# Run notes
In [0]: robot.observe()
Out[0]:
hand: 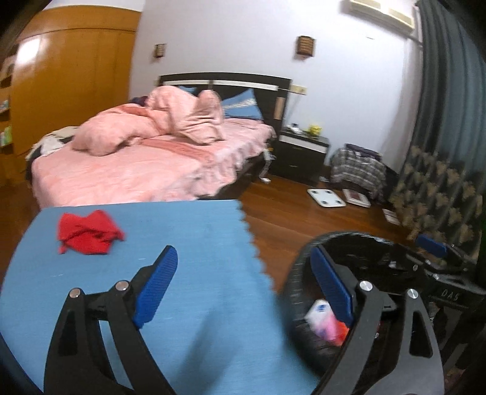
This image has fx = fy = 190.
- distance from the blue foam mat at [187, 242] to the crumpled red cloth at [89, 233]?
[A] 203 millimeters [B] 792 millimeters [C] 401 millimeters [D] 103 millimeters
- A
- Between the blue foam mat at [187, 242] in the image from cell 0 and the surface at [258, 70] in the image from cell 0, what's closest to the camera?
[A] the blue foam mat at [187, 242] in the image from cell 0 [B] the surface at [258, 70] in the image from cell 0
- A
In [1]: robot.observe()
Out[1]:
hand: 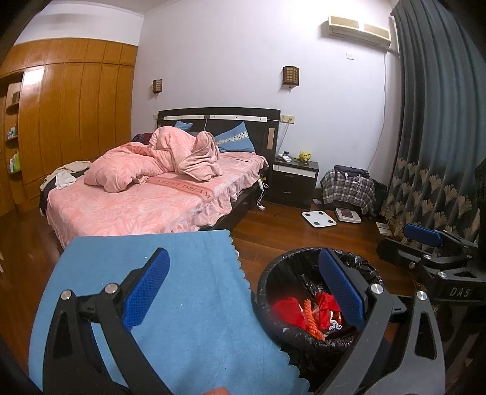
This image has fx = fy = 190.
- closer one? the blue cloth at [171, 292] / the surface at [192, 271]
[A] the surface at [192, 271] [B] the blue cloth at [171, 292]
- B
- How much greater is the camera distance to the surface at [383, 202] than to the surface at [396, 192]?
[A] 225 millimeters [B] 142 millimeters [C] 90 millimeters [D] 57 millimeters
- A
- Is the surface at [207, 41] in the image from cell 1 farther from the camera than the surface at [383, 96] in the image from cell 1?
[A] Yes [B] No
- A
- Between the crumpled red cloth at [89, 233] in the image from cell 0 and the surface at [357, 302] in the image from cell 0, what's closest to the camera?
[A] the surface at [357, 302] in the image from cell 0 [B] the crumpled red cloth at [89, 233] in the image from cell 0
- A
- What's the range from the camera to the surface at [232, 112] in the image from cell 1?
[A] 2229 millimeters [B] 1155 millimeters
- A
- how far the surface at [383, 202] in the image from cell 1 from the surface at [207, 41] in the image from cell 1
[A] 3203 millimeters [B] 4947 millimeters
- A
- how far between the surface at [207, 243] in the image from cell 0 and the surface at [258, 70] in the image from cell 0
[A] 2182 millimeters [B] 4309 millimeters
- A
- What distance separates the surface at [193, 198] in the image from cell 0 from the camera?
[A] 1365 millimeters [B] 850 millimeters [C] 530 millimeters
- B
